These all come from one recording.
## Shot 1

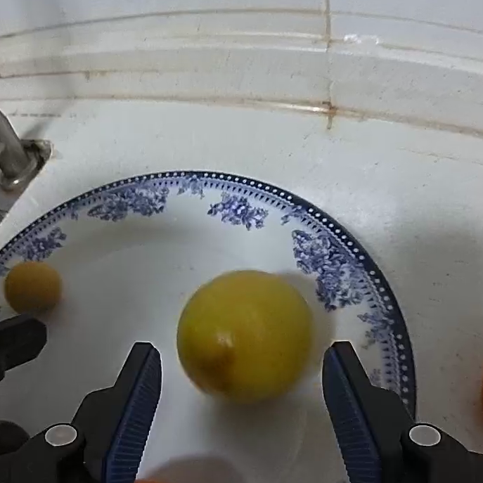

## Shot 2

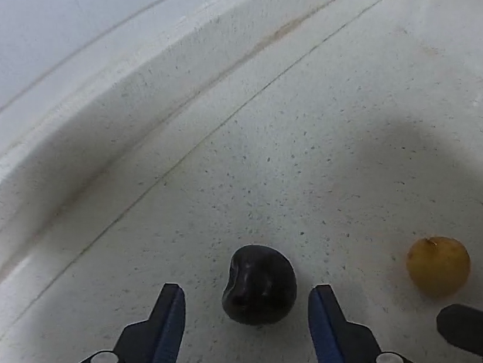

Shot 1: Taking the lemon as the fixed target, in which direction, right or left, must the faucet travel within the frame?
right
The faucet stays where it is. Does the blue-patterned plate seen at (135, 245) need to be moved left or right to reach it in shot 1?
left
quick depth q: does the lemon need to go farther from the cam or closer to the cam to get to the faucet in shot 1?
farther
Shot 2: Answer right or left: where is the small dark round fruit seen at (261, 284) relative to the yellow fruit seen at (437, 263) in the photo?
left
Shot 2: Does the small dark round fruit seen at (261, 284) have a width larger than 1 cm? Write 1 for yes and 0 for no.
1
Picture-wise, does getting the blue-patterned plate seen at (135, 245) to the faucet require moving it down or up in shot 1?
up
